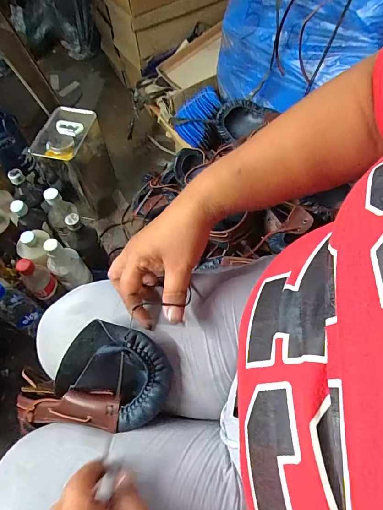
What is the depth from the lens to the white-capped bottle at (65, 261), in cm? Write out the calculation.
Edge pixels: (48, 239), (81, 285)
True size parallel to the image plane ≈ 12.3 cm
Apparent size = sqrt((81 - 48)^2 + (285 - 239)^2) = 57 px
Focal length ≈ 340 px
Depth = focal length * true size / apparent size = 340 * 12.3 / 57 = 73.4 cm
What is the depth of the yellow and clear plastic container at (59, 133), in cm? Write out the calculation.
Edge pixels: (29, 152), (95, 113)
True size parallel to the image plane ≈ 17.4 cm
Apparent size = sqrt((95 - 29)^2 + (152 - 113)^2) = 77 px
Depth = focal length * true size / apparent size = 340 * 17.4 / 77 = 76.8 cm
